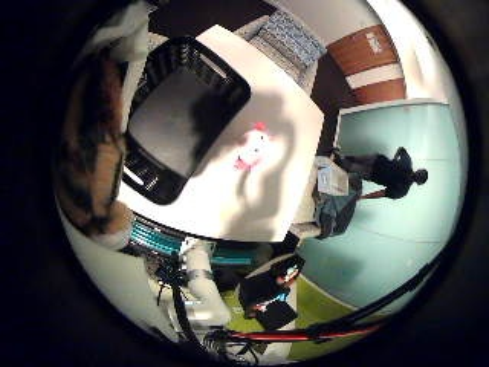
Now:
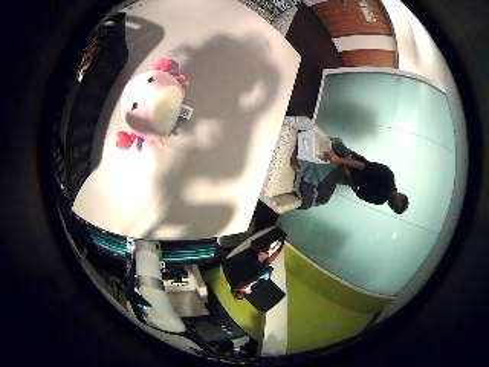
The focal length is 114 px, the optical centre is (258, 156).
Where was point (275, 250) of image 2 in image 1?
[292, 276]
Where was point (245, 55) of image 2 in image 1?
[294, 121]
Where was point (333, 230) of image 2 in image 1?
[348, 260]
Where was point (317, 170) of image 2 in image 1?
[334, 202]
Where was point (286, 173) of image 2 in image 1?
[308, 204]
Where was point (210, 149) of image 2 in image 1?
[274, 177]
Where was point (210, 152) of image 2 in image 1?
[274, 179]
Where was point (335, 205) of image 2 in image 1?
[351, 237]
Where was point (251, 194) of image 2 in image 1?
[290, 211]
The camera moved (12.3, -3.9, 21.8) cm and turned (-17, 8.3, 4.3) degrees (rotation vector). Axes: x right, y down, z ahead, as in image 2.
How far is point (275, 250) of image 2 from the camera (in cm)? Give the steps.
Match in image 1: (292, 276)
Lens distortion: too large to triangulate
Depth ~ 104.9 cm
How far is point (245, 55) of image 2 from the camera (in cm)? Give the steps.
Match in image 1: (294, 121)
Lens distortion: too large to triangulate
Depth ~ 26.0 cm
